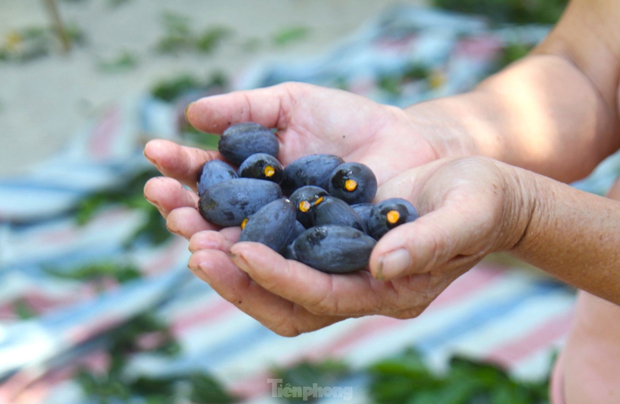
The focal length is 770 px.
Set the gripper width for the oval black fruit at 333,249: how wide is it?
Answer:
2.3 centimeters
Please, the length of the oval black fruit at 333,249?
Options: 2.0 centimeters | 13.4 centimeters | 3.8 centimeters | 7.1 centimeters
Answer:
3.8 centimeters
